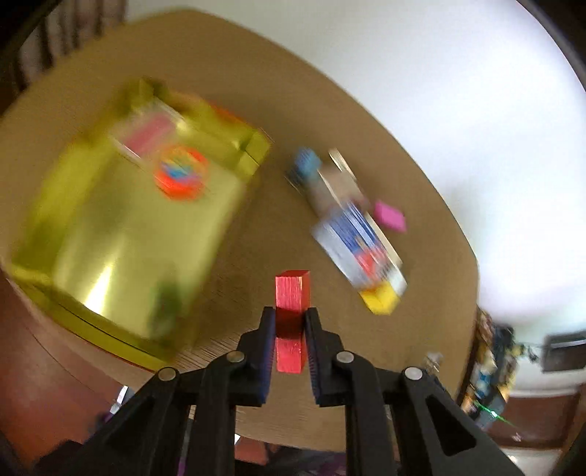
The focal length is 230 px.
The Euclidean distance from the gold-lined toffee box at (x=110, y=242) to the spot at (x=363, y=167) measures 13.7 inches.
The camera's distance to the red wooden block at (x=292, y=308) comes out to 4.4 inches.
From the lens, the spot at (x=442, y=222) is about 16.9 inches away.
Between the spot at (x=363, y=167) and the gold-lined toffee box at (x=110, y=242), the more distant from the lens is the spot at (x=363, y=167).
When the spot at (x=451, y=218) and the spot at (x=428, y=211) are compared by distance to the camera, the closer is the spot at (x=428, y=211).
